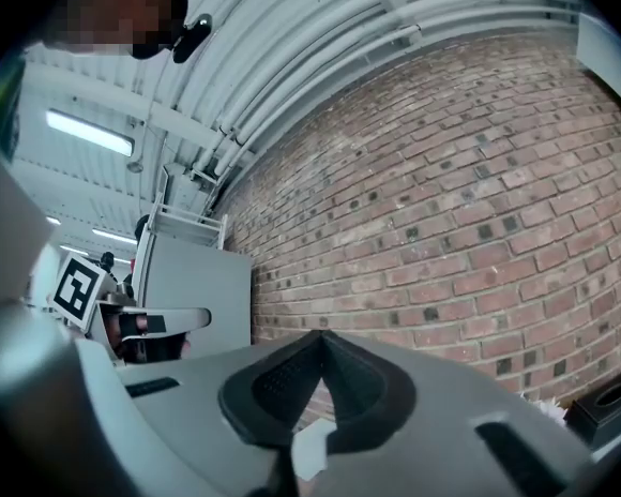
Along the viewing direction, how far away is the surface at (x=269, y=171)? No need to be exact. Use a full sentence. Measured from the camera, the surface at (x=269, y=171) is 118cm away.
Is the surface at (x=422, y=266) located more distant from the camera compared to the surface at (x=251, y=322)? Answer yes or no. No
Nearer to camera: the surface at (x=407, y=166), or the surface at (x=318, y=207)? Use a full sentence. In the depth comparison of the surface at (x=407, y=166) and the surface at (x=318, y=207), the closer one is the surface at (x=407, y=166).
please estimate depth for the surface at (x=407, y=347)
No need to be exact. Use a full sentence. The surface at (x=407, y=347) is at a depth of 36cm.
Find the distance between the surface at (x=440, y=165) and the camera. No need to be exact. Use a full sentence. In this image, the depth of the surface at (x=440, y=165) is roughly 39cm.
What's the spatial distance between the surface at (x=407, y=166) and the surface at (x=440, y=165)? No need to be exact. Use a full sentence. The distance from the surface at (x=407, y=166) to the surface at (x=440, y=165) is 11cm.
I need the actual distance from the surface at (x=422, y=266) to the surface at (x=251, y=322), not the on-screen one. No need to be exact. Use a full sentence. The straight-line distance between the surface at (x=422, y=266) and the surface at (x=251, y=322) is 94cm.
